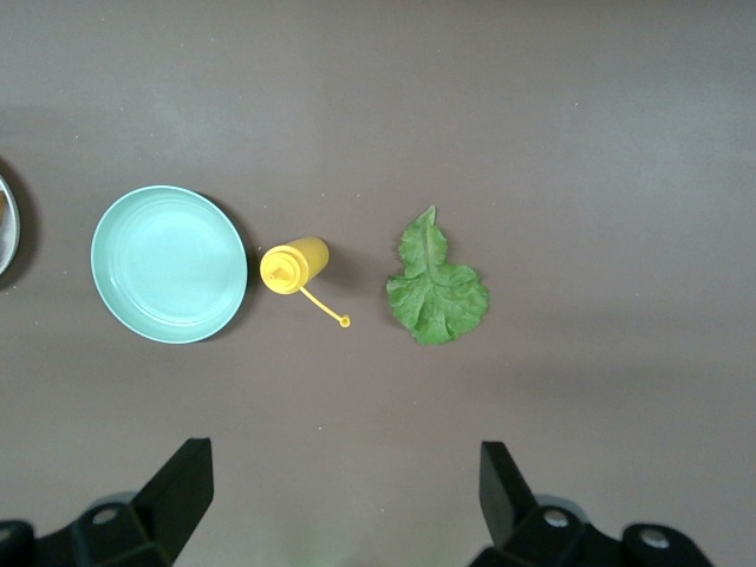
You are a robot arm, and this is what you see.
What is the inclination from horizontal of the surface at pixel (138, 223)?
Approximately 14 degrees
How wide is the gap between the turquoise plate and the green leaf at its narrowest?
Approximately 173 millimetres
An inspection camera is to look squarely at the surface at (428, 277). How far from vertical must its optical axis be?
Approximately 6 degrees
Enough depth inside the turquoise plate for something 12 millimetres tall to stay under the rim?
Yes
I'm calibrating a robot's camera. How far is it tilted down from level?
Approximately 79 degrees
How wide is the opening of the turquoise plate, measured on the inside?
Approximately 186 millimetres
